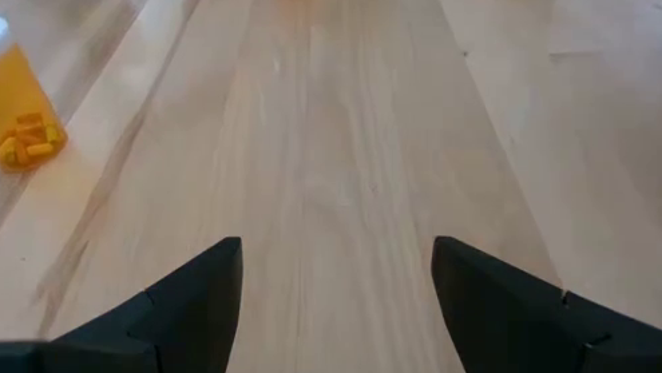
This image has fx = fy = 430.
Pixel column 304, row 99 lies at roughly 24.5 cm from the camera.
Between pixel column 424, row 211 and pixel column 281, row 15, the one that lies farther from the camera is pixel column 281, row 15.
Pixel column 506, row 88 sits 24.3 cm from the camera.
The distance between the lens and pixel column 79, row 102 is 25.5 cm.
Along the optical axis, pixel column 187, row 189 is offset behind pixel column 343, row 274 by 3.3 cm.
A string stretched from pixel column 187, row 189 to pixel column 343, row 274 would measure 8.6 cm.
